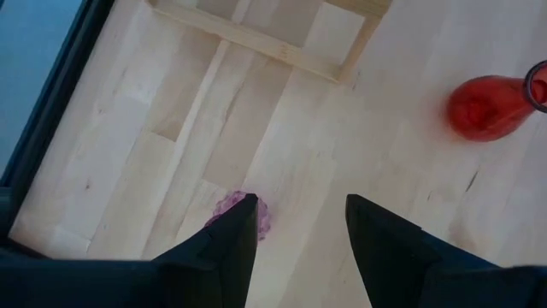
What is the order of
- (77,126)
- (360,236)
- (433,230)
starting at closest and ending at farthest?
1. (360,236)
2. (433,230)
3. (77,126)

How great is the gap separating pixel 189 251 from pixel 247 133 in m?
0.272

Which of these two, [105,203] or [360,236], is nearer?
[360,236]

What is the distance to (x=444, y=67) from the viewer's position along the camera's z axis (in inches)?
12.54

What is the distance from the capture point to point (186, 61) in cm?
33.6

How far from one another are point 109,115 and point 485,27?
46.0 cm

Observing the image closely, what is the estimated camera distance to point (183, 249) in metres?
0.063

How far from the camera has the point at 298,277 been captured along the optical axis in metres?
0.318

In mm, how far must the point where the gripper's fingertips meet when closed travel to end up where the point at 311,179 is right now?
215

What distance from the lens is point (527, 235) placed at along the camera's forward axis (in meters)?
0.305

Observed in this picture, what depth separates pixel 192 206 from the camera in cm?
32.8

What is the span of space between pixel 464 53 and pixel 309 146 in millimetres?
210

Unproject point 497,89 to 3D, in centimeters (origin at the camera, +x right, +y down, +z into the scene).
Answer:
(21.3, -6.5, 26.3)

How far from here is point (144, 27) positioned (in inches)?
13.42

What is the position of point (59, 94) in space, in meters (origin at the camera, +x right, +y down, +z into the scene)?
(-0.264, -0.076, 0.333)

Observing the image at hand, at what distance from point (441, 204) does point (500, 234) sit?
72 millimetres

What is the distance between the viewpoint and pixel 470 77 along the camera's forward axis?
0.316 m

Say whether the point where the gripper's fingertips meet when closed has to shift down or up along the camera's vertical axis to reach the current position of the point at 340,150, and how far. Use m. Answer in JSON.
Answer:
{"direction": "up", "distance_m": 0.027}

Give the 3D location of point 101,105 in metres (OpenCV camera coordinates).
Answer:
(-0.216, -0.063, 0.340)

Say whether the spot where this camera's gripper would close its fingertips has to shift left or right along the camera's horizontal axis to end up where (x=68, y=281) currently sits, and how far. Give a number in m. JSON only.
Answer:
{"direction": "left", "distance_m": 0.037}

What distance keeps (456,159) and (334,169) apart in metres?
0.139

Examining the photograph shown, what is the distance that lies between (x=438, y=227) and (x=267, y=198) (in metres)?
0.196

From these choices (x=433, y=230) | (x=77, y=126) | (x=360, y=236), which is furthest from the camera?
(x=77, y=126)

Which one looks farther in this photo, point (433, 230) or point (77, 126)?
point (77, 126)

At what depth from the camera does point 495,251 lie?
1.006 feet

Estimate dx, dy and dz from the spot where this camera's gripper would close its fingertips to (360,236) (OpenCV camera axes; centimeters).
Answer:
(1.8, 0.7, -1.8)
